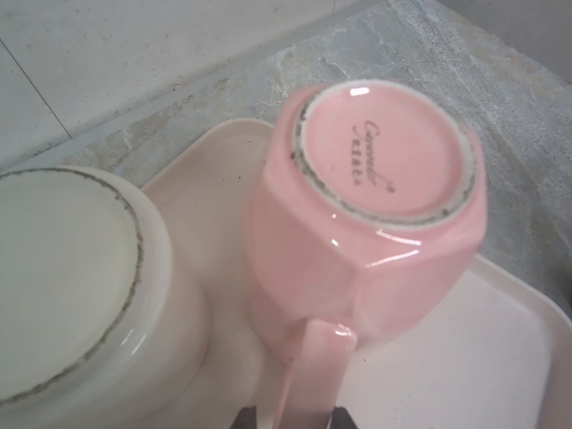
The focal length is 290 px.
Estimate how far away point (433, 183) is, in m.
0.077
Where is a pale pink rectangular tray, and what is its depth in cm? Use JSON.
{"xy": [462, 401], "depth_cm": 15.2}
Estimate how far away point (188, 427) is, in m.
0.136
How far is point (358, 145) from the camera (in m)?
0.082
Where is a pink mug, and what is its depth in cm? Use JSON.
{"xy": [366, 205], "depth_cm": 7.5}
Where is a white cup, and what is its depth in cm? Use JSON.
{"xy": [53, 321], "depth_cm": 7.6}
